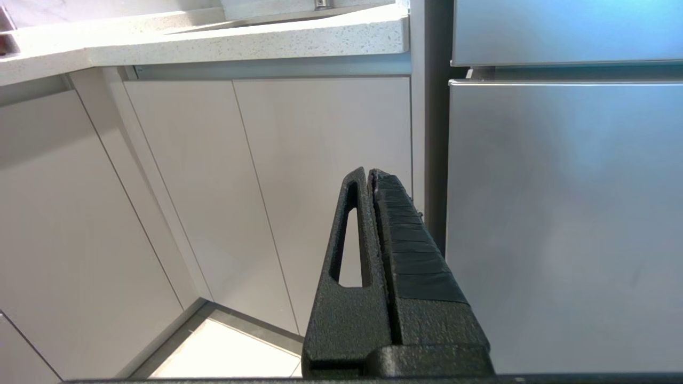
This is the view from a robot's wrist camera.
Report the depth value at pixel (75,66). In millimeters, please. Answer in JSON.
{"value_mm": 655}
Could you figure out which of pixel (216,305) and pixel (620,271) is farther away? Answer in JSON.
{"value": "pixel (216,305)"}
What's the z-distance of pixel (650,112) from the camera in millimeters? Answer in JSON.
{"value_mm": 292}
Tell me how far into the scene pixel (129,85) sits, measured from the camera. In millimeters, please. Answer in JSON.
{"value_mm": 681}
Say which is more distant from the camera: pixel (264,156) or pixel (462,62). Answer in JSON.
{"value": "pixel (264,156)"}
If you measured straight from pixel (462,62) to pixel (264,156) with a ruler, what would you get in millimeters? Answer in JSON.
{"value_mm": 387}
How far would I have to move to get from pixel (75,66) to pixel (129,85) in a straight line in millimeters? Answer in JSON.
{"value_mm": 98}
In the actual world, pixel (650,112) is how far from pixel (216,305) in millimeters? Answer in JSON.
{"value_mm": 1143}
